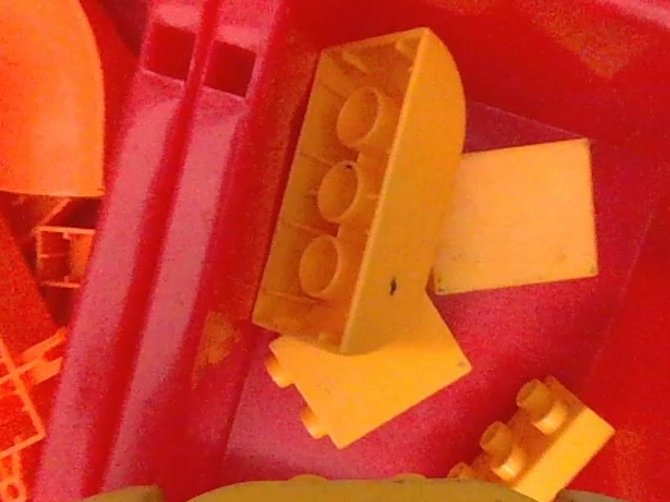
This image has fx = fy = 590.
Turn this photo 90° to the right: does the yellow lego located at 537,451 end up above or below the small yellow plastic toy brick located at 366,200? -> below
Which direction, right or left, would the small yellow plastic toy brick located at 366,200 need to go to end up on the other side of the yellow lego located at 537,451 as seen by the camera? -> right
